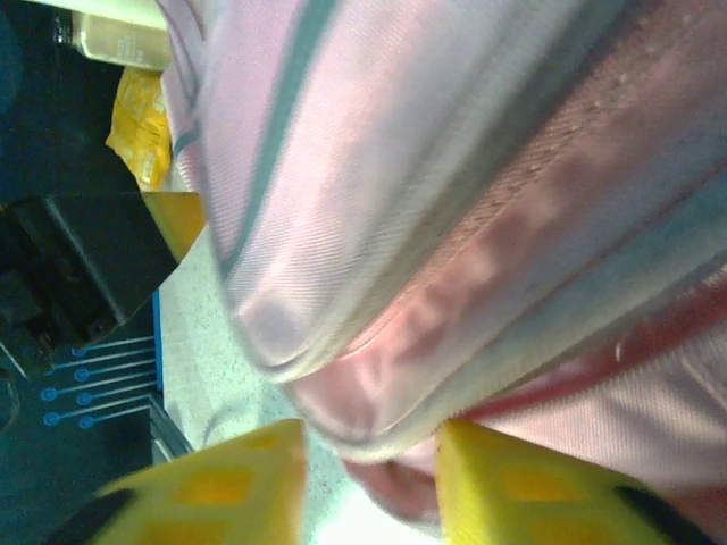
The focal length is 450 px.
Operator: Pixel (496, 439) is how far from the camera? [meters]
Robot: About 0.078 m.
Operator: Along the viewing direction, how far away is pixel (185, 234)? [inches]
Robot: About 8.3 in.
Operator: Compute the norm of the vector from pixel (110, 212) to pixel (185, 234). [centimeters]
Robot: About 3.3 cm.
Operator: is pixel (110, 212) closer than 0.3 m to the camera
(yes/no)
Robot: Yes.
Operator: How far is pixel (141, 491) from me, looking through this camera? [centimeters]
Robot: About 6.4 cm.
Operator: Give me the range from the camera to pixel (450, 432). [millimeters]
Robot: About 83 mm.
